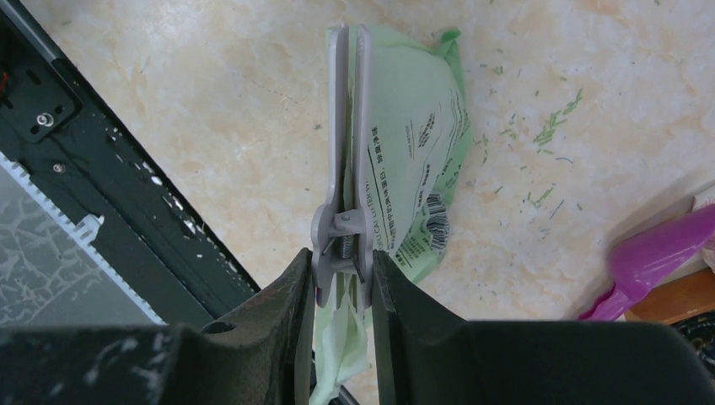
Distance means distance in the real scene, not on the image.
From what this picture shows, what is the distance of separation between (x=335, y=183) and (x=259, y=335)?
0.268 feet

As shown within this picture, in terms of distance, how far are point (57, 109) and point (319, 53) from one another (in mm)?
269

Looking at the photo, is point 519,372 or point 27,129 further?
point 27,129

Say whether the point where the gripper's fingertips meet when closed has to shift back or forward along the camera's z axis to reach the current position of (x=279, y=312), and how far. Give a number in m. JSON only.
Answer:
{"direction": "back", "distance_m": 0.066}

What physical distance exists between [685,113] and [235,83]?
45.7 centimetres

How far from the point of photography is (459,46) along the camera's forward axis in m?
0.351

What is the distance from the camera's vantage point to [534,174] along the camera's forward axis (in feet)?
1.271

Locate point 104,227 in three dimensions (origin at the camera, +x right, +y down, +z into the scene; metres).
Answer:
(-0.282, 0.025, 0.402)

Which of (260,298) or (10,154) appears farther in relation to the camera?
(10,154)

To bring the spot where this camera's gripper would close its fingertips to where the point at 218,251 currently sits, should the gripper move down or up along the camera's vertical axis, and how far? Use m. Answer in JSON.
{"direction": "down", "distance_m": 0.033}

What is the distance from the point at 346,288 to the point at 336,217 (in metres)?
0.034

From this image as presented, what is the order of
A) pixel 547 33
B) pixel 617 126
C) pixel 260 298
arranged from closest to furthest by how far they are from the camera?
pixel 260 298 → pixel 547 33 → pixel 617 126

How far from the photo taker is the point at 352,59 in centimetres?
13.0

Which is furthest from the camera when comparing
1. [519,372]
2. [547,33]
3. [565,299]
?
[565,299]

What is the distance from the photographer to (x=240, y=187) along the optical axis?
0.394 meters

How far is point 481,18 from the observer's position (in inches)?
13.50

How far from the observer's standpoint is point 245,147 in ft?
1.251

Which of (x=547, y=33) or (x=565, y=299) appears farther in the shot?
(x=565, y=299)

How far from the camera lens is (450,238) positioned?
0.410 meters

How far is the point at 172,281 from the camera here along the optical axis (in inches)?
16.60

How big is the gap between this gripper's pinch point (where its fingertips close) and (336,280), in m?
0.012

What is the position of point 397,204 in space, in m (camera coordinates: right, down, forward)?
(0.023, 0.000, 0.207)

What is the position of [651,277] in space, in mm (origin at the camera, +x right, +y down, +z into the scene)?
(295, 72, 362)

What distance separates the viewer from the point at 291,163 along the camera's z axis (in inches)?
15.19

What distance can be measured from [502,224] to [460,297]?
10.1cm

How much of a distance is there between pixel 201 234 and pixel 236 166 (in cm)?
9.1

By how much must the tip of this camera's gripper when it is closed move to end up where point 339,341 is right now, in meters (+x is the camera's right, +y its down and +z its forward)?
(-0.004, 0.042, 0.017)
